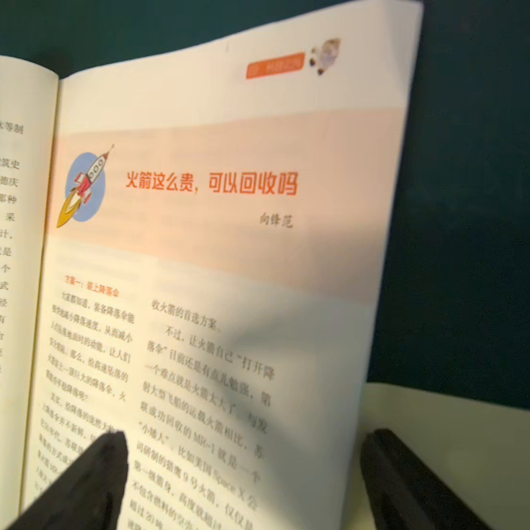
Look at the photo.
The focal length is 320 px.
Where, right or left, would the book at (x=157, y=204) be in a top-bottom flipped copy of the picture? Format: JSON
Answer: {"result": "left"}
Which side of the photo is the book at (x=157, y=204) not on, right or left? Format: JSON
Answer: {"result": "right"}
